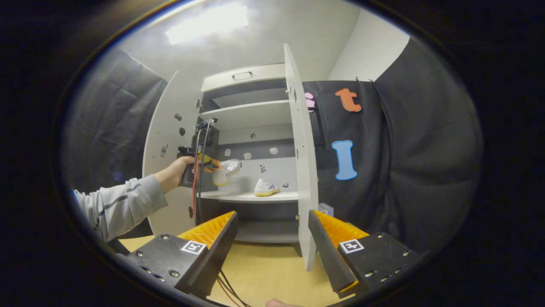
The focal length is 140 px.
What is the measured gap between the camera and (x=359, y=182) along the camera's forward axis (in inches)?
33.44

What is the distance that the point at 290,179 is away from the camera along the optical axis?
2.592 feet

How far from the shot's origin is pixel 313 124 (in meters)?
0.987

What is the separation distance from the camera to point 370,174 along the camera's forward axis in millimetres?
834

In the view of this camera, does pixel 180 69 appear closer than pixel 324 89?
Yes

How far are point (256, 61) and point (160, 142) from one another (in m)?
2.105

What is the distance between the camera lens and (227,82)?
2.136 ft

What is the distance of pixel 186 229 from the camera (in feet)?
1.386

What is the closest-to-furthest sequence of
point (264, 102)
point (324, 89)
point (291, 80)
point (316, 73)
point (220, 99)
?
point (291, 80), point (264, 102), point (220, 99), point (324, 89), point (316, 73)

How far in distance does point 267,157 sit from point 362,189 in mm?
757

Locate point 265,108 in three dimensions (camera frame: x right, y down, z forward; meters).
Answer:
(-0.041, -0.286, 0.665)

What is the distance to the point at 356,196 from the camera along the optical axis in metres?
0.845

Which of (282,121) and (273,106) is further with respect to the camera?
(282,121)

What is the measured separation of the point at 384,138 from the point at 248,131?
1.083 metres

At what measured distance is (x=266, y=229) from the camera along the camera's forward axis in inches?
24.74

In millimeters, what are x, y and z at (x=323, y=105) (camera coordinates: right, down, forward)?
(416, -486, 1005)

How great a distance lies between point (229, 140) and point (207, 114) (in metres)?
0.282

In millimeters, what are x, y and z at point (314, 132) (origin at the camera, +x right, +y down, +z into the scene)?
(306, -207, 976)

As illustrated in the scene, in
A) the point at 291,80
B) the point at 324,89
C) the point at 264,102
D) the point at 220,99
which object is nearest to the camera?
the point at 291,80

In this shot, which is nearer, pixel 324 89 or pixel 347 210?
pixel 347 210

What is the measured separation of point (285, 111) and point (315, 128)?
379 mm

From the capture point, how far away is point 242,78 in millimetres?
648

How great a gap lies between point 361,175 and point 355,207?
0.927 feet
